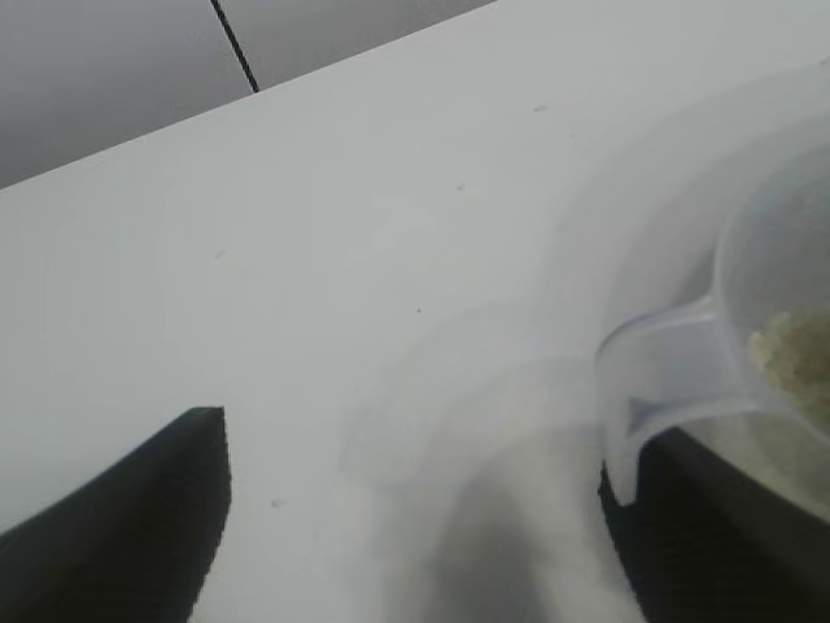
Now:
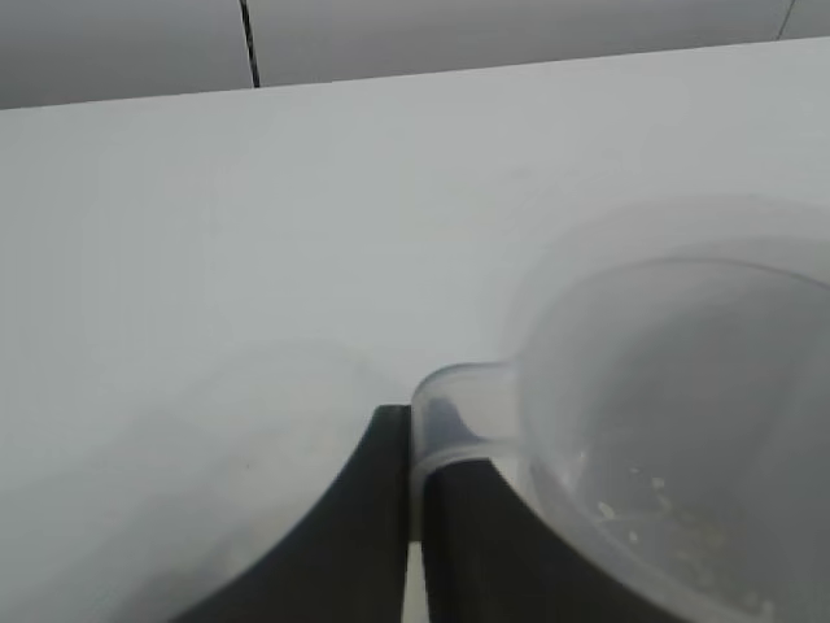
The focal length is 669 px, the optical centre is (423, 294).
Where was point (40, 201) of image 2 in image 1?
[54, 266]
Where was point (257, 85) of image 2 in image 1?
[255, 90]
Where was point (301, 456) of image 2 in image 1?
[339, 479]
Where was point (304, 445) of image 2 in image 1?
[340, 466]
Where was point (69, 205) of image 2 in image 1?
[81, 263]
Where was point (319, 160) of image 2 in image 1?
[320, 150]
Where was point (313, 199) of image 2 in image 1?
[318, 193]
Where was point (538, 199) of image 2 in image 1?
[563, 128]
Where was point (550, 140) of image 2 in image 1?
[567, 60]
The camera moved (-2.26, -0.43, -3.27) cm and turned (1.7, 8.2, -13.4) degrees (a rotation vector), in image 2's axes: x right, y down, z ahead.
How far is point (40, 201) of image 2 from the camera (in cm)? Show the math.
Match in image 1: (54, 266)
Lens distortion: small
With the camera's turn undone = (54, 266) rotated by (-1.7, -8.2, 13.4) degrees = (-64, 180)
Shift in x = -64 − 40 = -104 px
Pixels from centre = -64 − 423 = -487 px
Depth = (focal length × move right − pixels from centre × move ahead) / shift = (669 × (-2.26) − (-487) × (-3.27)) / (-104) = (-1511.94 − 1592.49) / (-104) = -3104.43 / (-104) = 29.9 cm
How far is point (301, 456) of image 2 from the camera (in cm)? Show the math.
Match in image 1: (339, 479)
Lens distortion: small
With the camera's turn undone = (339, 479) rotated by (-1.7, -8.2, 13.4) degrees = (194, 470)
Shift in x = 194 − 301 = -107 px
Pixels from centre = 194 − 423 = -229 px
Depth = (focal length × move right − pixels from centre × move ahead) / shift = (669 × (-2.26) − (-229) × (-3.27)) / (-107) = (-1511.94 − 748.83) / (-107) = -2260.77 / (-107) = 21.1 cm
